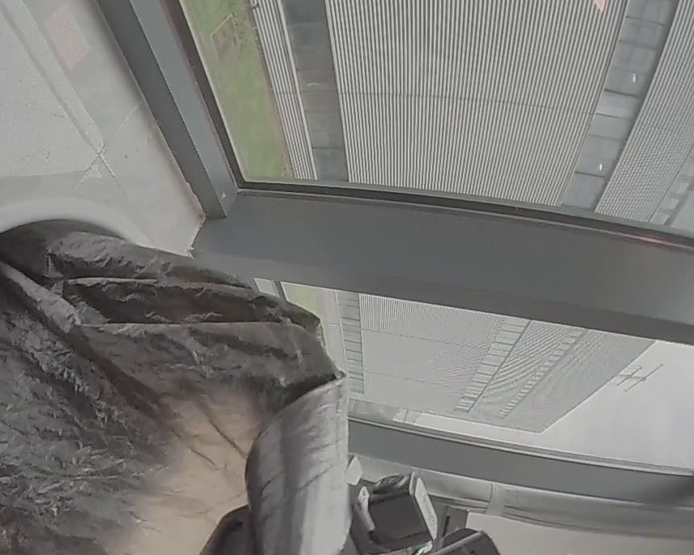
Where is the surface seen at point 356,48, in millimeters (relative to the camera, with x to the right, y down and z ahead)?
(21, -294, 508)

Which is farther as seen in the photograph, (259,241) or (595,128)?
(259,241)

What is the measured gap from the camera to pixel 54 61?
0.349 metres

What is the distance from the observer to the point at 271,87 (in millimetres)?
574

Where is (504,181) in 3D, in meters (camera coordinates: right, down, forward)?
(0.247, -0.147, 0.645)

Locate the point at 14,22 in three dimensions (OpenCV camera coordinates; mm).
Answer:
(-307, -259, 289)

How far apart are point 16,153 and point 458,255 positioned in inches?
22.93

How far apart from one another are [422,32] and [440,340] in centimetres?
77.3

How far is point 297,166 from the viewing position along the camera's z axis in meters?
0.692

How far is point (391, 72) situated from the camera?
53.0 centimetres

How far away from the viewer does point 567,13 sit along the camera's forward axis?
421 mm

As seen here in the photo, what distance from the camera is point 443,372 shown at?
1.231 meters

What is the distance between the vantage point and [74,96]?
0.387 meters

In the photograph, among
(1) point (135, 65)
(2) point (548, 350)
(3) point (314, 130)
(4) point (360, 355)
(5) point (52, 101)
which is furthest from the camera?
(4) point (360, 355)

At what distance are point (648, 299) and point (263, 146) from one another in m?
0.647

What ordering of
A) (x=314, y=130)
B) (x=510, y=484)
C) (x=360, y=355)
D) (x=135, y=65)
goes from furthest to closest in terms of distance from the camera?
(x=510, y=484) → (x=360, y=355) → (x=314, y=130) → (x=135, y=65)

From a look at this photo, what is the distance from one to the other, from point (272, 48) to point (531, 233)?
1.539ft

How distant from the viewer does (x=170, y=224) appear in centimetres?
61.4

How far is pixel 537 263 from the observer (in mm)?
622

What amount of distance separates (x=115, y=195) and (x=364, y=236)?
1.202 ft

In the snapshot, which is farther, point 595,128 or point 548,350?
point 548,350

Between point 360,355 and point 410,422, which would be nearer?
point 360,355

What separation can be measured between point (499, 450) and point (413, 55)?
1704 millimetres
